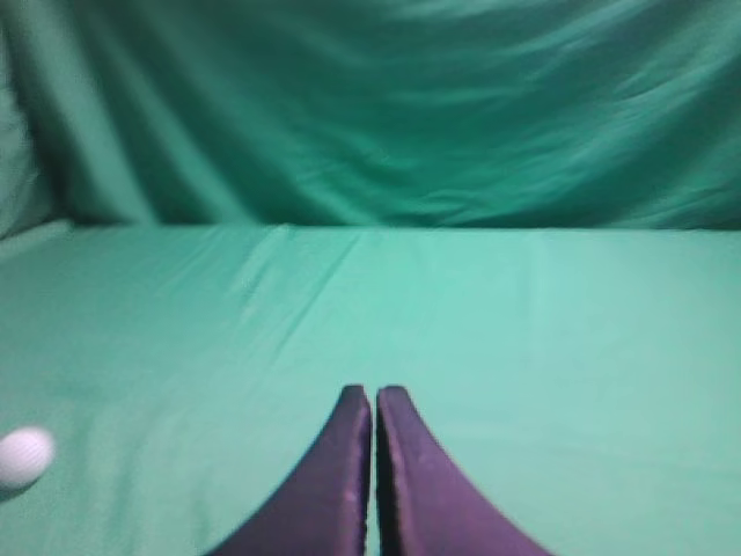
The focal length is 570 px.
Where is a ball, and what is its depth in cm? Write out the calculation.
Location: (23, 455)
Edge pixels: (27, 426), (27, 487)
Size in the image = 487 - 426 = 61 px
Physical size ~ 4.4 cm
Depth = focal length * physical size / size in the image = 570 * 4.4 / 61 = 41.1 cm
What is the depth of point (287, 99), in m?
0.76
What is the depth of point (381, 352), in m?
0.52
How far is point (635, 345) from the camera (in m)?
0.48
